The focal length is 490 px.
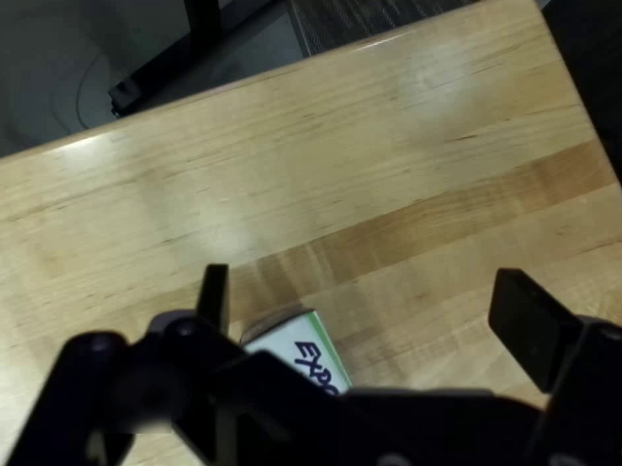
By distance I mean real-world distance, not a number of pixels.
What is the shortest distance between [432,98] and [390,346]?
137 mm

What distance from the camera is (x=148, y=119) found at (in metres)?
0.258

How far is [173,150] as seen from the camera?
0.257m

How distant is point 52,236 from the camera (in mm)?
246

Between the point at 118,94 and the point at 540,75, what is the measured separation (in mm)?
1151

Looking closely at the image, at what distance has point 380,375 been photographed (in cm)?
25.4

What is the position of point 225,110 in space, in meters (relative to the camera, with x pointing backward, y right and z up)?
(-0.263, -0.047, 0.067)

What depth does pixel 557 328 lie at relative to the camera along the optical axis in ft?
0.431

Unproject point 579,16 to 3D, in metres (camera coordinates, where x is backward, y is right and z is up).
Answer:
(-0.550, 0.290, 0.235)

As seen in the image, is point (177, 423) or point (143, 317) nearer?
point (177, 423)

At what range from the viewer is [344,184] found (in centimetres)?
26.5

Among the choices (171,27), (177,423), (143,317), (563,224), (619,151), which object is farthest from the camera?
(171,27)

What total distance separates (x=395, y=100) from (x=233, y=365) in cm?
21.4

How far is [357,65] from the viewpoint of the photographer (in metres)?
0.273

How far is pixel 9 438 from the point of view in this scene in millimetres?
233

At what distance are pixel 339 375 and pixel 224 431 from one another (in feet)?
0.341

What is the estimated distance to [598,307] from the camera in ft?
0.880

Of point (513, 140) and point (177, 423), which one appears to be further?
point (513, 140)

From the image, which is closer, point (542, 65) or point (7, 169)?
point (7, 169)

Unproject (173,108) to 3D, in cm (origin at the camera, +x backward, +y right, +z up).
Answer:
(-26.0, -7.5, 6.8)

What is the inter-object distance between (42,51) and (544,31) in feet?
4.547

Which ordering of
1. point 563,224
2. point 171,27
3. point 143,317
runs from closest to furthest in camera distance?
1. point 143,317
2. point 563,224
3. point 171,27

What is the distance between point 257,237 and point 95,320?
0.094 meters
